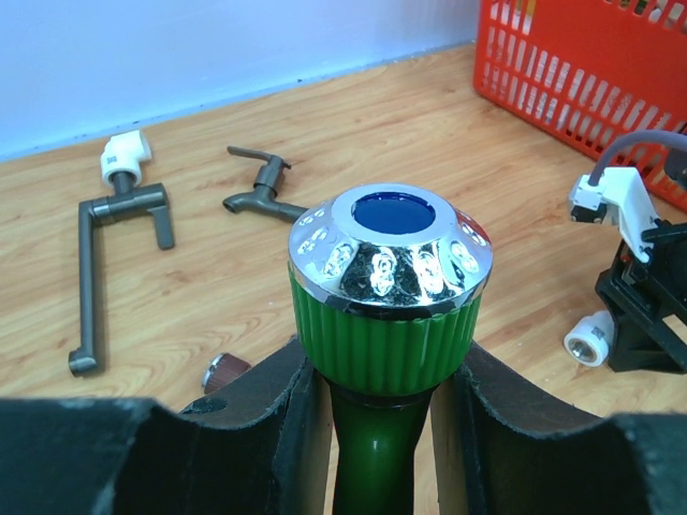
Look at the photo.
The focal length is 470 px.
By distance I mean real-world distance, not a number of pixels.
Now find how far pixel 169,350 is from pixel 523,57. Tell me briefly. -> Straight line: 50.8 centimeters.
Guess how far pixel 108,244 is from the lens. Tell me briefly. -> I'd estimate 50.4 centimeters.
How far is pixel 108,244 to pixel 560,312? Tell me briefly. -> Approximately 46.9 centimeters.
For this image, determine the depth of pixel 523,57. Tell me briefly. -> Roughly 54.2 centimeters from the viewpoint.
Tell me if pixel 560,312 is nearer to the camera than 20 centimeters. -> no
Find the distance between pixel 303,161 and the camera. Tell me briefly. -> 57.2 centimeters from the camera.
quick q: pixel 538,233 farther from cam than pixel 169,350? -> yes
